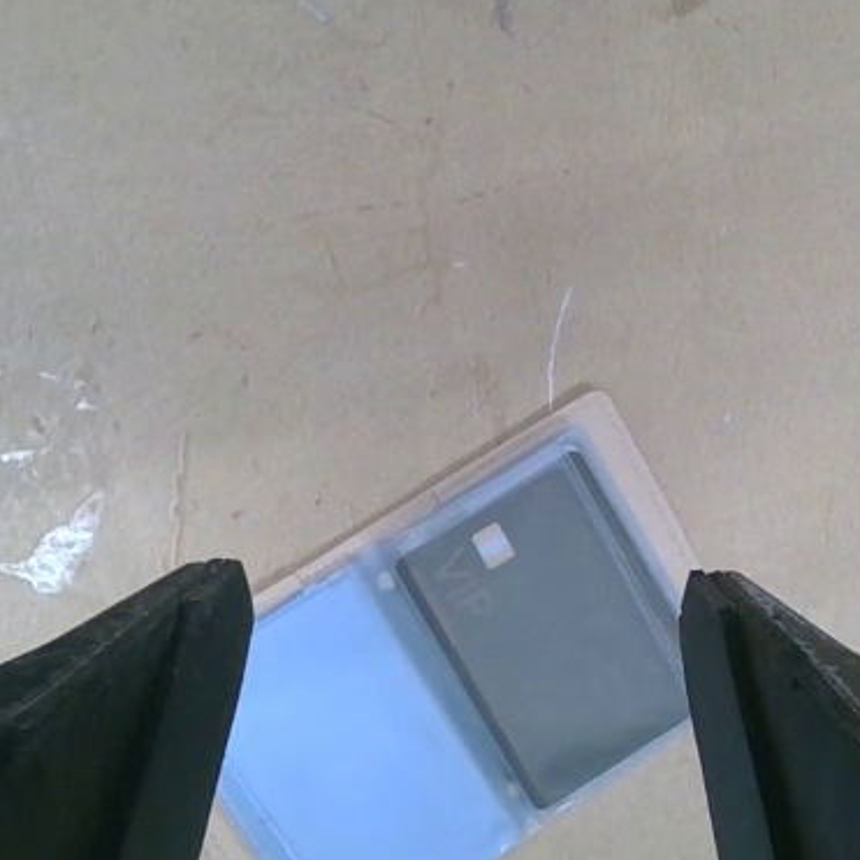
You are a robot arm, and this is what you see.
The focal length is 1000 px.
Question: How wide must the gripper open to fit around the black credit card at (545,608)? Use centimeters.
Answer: 6.3 cm

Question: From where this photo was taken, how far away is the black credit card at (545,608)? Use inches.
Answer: 11.3 in

